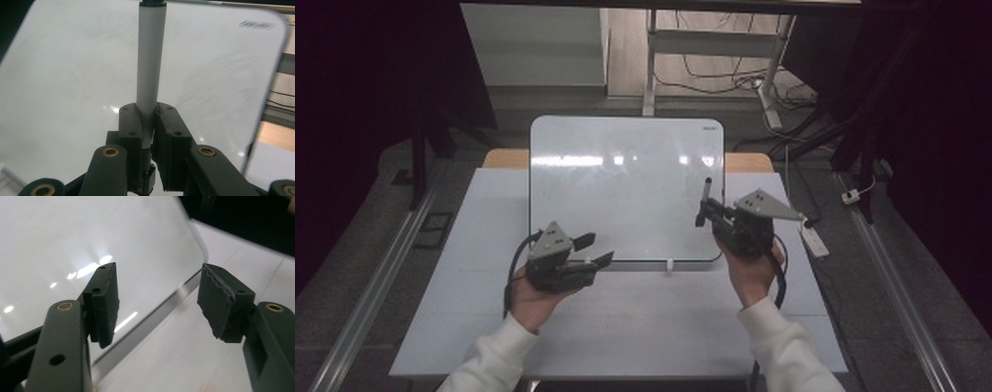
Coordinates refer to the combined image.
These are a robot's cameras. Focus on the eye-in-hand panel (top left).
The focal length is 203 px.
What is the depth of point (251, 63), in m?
0.208
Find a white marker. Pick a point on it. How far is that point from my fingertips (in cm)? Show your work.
Where the fingertips would meet: pixel (143, 123), depth ≈ 11.2 cm
White marker: pixel (150, 67), depth ≈ 9.1 cm
Ahead = object depth − fingertip depth = 9.1 − 11.2 = -2.1 cm
Right of the fingertips ≈ 0.1 cm
Down from the fingertips ≈ -2.7 cm
Straight-line distance = √(ahead² + right² + down²) = √((-2.1)² + 0.1² + (-2.7)²) = 3.4 cm
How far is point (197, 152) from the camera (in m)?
0.073
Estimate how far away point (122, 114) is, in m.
0.099
